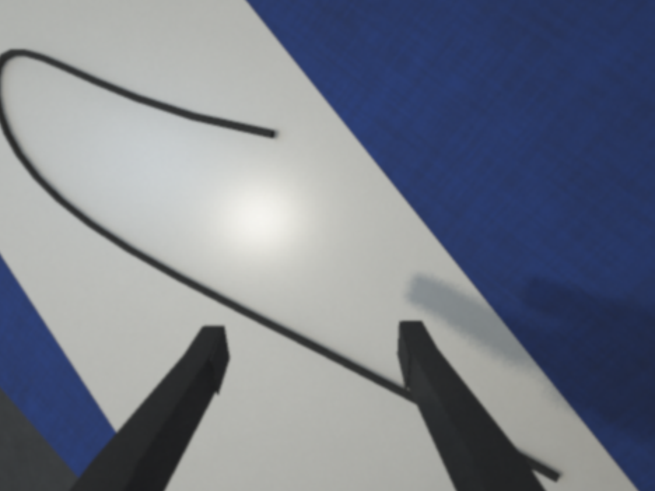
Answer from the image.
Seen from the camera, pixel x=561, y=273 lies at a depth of 0.217 m.
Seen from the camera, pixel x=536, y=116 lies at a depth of 0.213 m.
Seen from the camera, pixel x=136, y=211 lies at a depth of 0.294 m.
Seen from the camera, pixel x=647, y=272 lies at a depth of 0.205 m.
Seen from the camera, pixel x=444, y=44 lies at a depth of 0.222 m.
